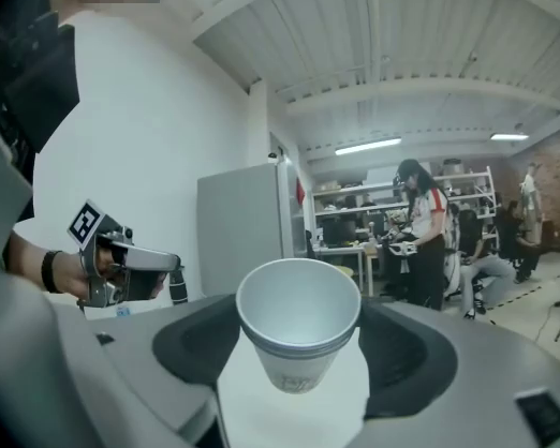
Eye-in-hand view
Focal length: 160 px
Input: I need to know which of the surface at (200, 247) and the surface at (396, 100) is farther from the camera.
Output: surface at (396, 100)
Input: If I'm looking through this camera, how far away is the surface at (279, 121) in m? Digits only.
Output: 1.81
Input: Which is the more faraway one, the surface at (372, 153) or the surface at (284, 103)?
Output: surface at (372, 153)
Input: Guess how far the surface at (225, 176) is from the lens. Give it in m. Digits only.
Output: 0.87
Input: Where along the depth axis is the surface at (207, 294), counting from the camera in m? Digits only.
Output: 0.90
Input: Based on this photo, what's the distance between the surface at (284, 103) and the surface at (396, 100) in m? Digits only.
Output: 1.73
